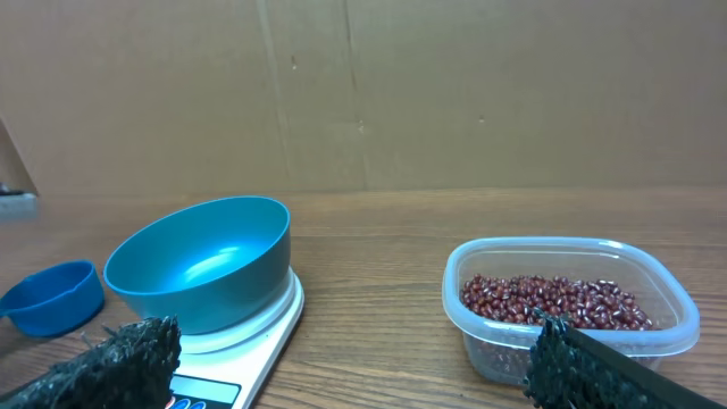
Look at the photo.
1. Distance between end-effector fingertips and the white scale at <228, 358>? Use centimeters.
I'd put it at 26.3 cm.
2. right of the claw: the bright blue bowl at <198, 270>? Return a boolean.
false
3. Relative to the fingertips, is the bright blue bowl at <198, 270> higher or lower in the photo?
The bright blue bowl at <198, 270> is higher in the photo.
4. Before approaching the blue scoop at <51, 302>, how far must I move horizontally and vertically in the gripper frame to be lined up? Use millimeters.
In the gripper's own frame, pointing the fingers straight at the blue scoop at <51, 302> calls for a shift of 322 mm to the left and 181 mm down.
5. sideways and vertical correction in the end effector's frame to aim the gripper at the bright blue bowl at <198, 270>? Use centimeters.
Move the gripper 18.1 cm to the left and 16.5 cm down.
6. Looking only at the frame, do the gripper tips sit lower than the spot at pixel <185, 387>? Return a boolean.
False.
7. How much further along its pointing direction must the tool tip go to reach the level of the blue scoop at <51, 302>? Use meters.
Approx. 0.227 m.
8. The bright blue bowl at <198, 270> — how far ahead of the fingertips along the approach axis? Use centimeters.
26.4 cm or so.
